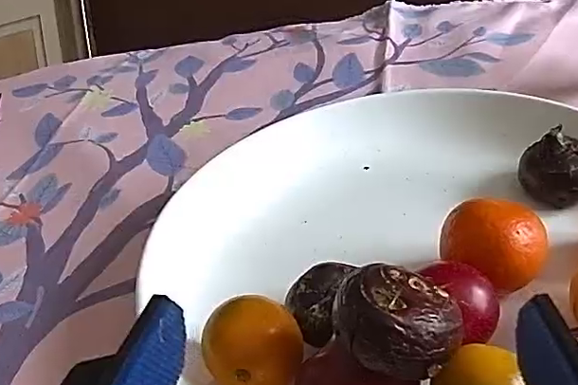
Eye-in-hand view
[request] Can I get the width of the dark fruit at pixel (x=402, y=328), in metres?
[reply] 0.039 m.
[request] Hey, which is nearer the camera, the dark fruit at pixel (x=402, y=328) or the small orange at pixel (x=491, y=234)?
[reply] The dark fruit.
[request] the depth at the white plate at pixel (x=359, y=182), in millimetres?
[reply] 327 mm.
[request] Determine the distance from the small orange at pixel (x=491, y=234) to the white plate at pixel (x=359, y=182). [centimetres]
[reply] 11.8 cm.
